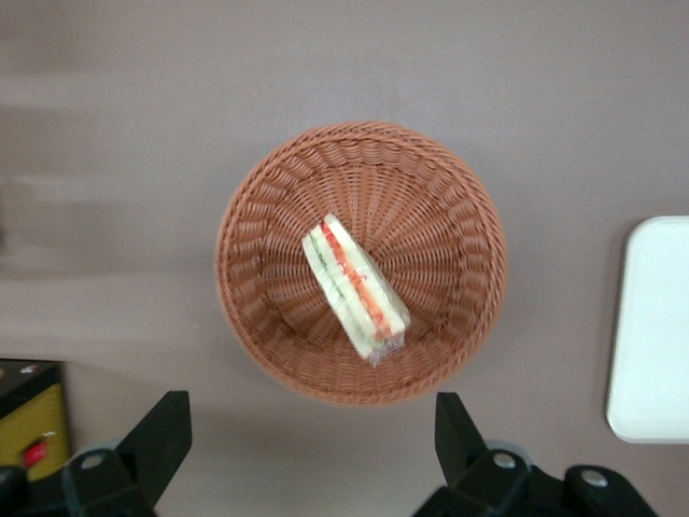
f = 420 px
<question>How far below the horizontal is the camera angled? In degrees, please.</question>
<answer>79</answer>
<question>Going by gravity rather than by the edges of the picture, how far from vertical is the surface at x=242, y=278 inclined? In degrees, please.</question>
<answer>33</answer>
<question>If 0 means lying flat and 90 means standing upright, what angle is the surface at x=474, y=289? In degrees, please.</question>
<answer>64</answer>
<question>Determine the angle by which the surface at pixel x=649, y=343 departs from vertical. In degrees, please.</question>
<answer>90</answer>
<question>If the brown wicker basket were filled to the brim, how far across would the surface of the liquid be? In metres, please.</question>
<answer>0.273</answer>
